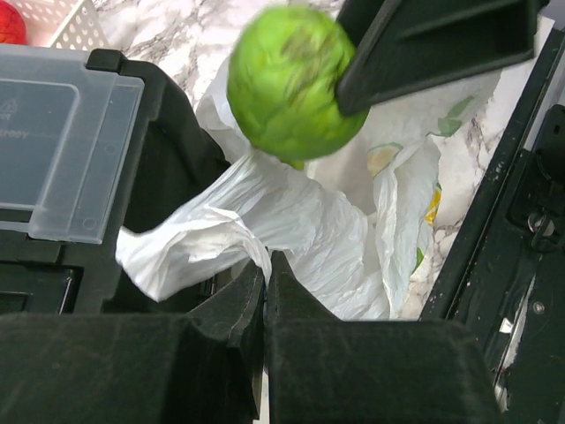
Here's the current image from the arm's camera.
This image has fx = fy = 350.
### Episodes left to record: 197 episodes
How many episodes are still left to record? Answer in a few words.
197 episodes

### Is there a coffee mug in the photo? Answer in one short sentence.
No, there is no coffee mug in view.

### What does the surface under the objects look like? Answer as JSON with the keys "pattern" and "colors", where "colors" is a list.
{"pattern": "marble", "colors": ["white", "grey"]}

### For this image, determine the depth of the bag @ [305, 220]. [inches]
~8.7 inches.

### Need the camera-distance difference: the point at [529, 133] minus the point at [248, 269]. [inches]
~13.4 inches.

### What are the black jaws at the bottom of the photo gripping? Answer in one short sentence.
They are gripping the edge of a white plastic bag.

